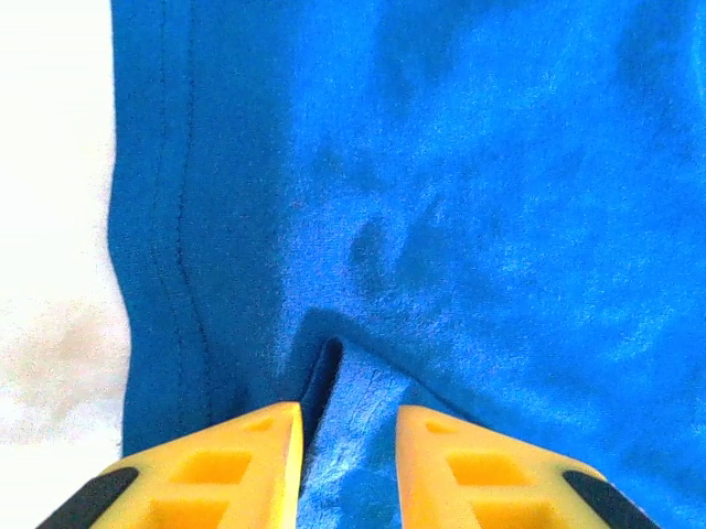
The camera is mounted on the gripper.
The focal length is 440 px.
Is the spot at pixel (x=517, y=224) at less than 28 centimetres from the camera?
yep

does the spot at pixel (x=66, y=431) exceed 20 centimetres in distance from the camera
nope

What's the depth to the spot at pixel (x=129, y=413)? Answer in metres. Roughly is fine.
roughly 0.11 metres

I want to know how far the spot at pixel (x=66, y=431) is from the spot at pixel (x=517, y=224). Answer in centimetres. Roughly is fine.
roughly 13 centimetres

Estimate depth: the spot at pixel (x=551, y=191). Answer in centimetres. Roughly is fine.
roughly 12 centimetres

